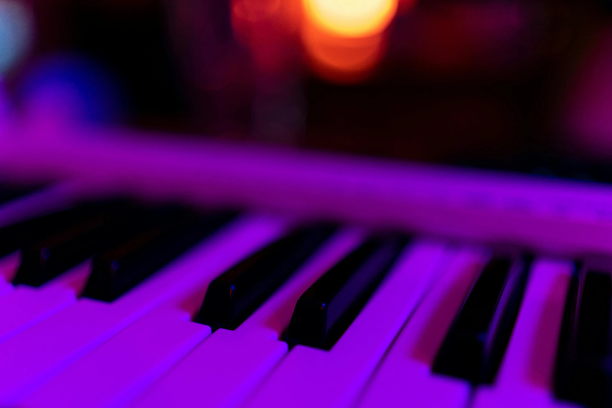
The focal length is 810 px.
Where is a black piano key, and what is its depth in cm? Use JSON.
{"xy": [147, 253], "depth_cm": 28.8}
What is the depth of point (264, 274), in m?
0.28
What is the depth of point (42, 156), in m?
0.34
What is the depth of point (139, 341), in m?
0.26
